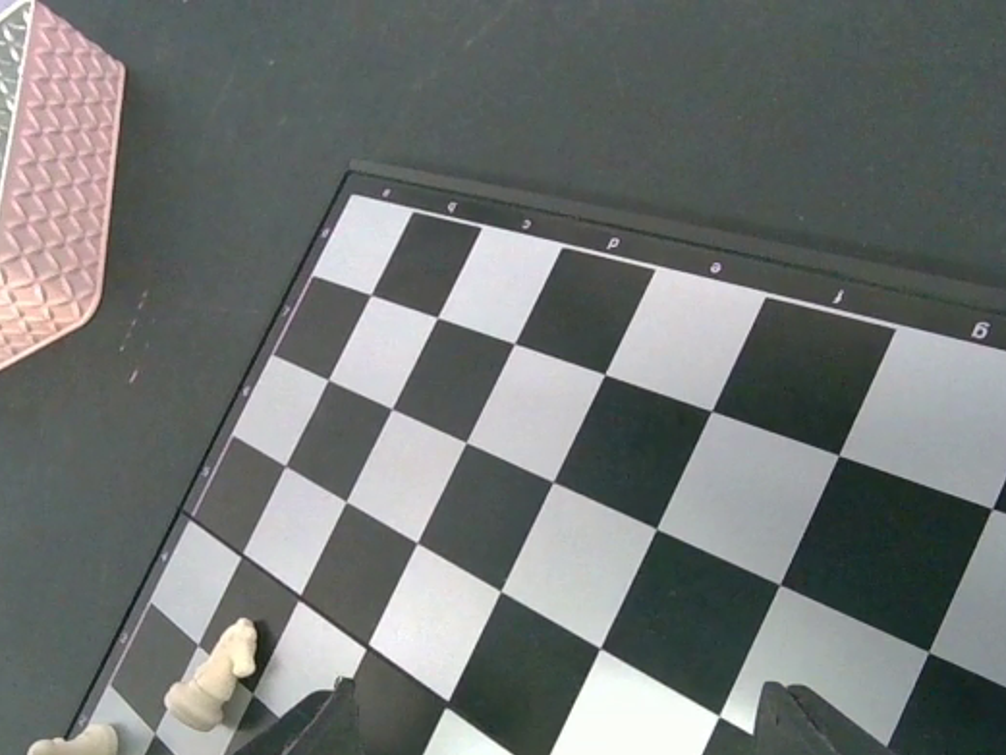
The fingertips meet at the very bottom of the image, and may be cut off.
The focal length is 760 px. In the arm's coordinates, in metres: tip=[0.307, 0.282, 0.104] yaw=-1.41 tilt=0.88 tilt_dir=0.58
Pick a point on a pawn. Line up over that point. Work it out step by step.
Pawn: pixel (78, 750)
Where the gripper would land: (718, 726)
Offset right in the image ≈ -0.205 m
Offset up in the image ≈ -0.009 m
Image right, in the arm's axes = (cos(yaw), sin(yaw)) = (cos(-1.41), sin(-1.41)) = (0.160, -0.987)
Image up, in the arm's axes = (-sin(yaw), cos(yaw)) = (0.987, 0.160)
Move = offset right × image right + offset up × image up = -0.205 × (0.160, -0.987) + (-0.009) × (0.987, 0.160) = (-0.042, 0.201) m
Goal = tip + move = (0.307, 0.282) + (-0.042, 0.201) = (0.265, 0.483) m
Distance to move = √((-0.042)² + 0.201²) = 0.205 m
Lined up already (within 0.02 m)? 0.205 ≥ 0.02, so no
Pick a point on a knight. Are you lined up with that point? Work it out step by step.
Knight: pixel (217, 671)
Where the gripper would land: (718, 726)
Offset right in the image ≈ -0.147 m
Offset up in the image ≈ 0.015 m
Image right, in the arm's axes = (cos(yaw), sin(yaw)) = (cos(-1.41), sin(-1.41)) = (0.160, -0.987)
Image up, in the arm's axes = (-sin(yaw), cos(yaw)) = (0.987, 0.160)
Move = offset right × image right + offset up × image up = -0.147 × (0.160, -0.987) + 0.015 × (0.987, 0.160) = (-0.009, 0.147) m
Goal = tip + move = (0.307, 0.282) + (-0.009, 0.147) = (0.298, 0.429) m
Distance to move = √((-0.009)² + 0.147²) = 0.147 m
Lined up (within 0.02 m)? 0.147 ≥ 0.02, so no
